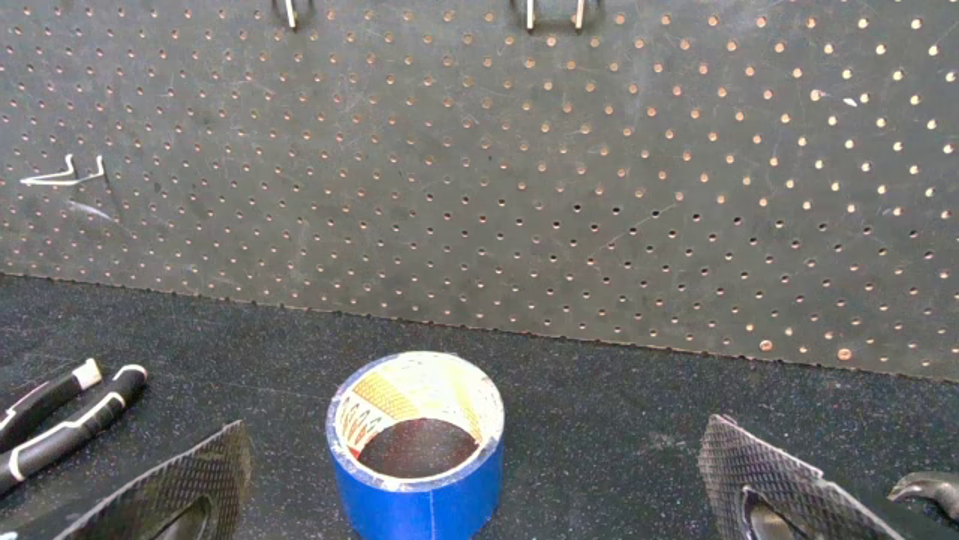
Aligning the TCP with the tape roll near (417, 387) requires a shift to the left.
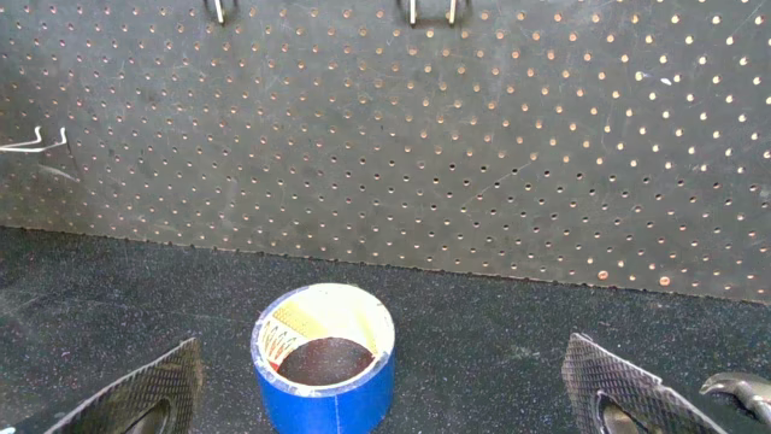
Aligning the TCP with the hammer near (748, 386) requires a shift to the right.
